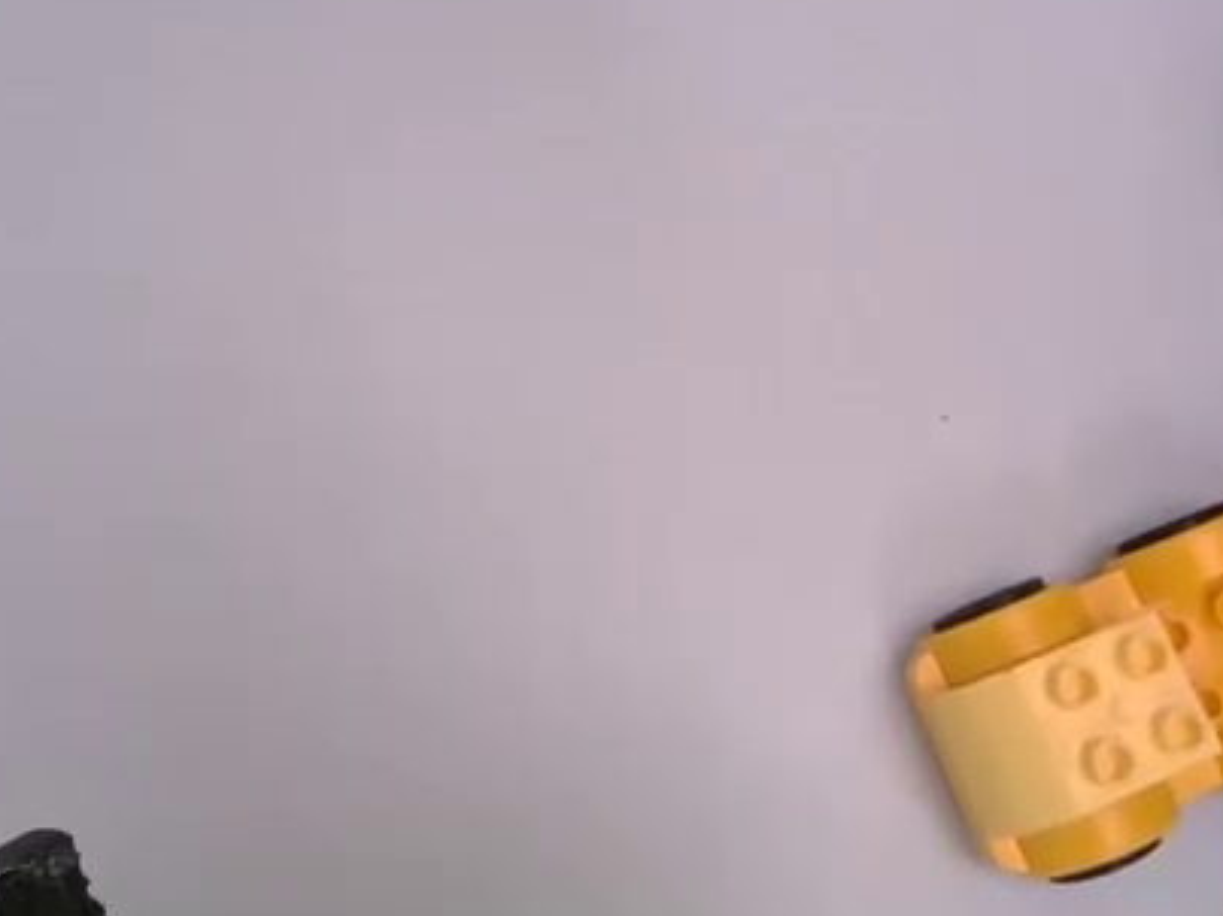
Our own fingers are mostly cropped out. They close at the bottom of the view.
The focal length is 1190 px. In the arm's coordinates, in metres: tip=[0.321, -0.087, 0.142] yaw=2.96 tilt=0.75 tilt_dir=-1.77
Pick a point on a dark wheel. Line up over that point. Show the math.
Dark wheel: pixel (990, 602)
Going straight down, the gripper lands at: (655, 856)
Error right in the picture ≈ 0.075 m
Error up in the picture ≈ 0.055 m
Picture right, in the arm's axes = (cos(yaw), sin(yaw)) = (cos(2.96), sin(2.96)) = (-0.984, 0.181)
Picture up, in the arm's axes = (-sin(yaw), cos(yaw)) = (-0.181, -0.984)
Move = error right × picture right + error up × picture up = 0.075 × (-0.984, 0.181) + 0.055 × (-0.181, -0.984) = (-0.084, -0.041) m
Target = tip + move = (0.321, -0.087) + (-0.084, -0.041) = (0.237, -0.128) m
Distance to move = √((-0.084)² + (-0.041)²) = 0.093 m
Already lined up (within 0.02 m)? 0.093 ≥ 0.02, so no
